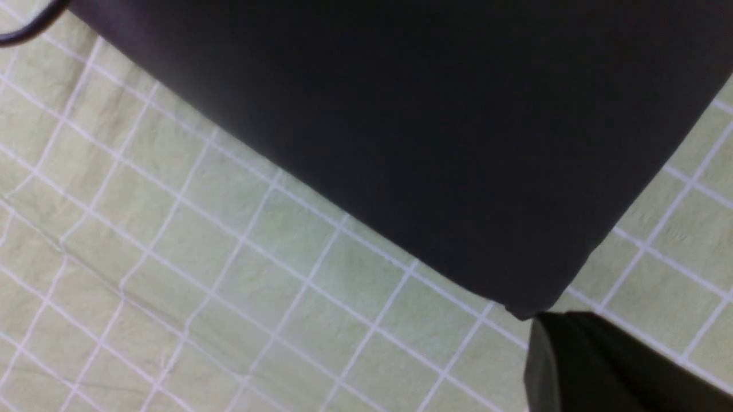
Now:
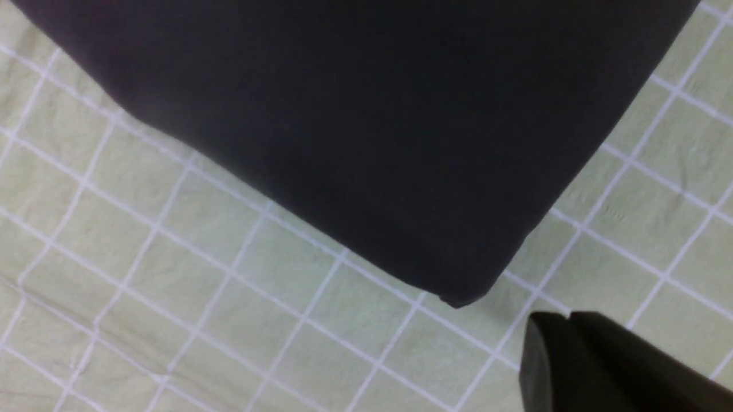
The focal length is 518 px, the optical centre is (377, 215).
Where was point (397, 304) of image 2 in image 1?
[462, 316]
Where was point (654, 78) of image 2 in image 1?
[716, 103]
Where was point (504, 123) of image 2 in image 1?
[569, 146]
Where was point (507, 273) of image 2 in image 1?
[571, 290]
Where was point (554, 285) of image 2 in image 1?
[616, 302]
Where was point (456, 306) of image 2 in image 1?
[521, 318]
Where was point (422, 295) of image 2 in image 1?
[488, 308]
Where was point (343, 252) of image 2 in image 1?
[412, 265]
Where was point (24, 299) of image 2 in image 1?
[122, 302]
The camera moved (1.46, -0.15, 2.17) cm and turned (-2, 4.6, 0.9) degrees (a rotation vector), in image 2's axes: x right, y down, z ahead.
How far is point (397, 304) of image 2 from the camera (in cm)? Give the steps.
In image 1: (462, 316)
Lens distortion: small
Without the rotation = (462, 316) rotated by (2, -4.6, -0.9) degrees = (421, 295)
Shift in x = 421 - 397 = 24 px
Pixels from centre = 421 - 377 = 44 px
Depth = (focal length × move right - pixels from centre × move ahead) / shift = (518 × 1.46 - 44 × 2.17) / 24 = (756.28 - 95.48) / 24 = 660.8 / 24 = 27.5 cm
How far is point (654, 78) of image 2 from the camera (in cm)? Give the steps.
In image 1: (716, 103)
Lens distortion: small
Without the rotation = (716, 103) rotated by (2, -4.6, -0.9) degrees = (660, 85)
Shift in y = 85 - 78 = 7 px, too small to triangulate
Depth ≈ 25.4 cm
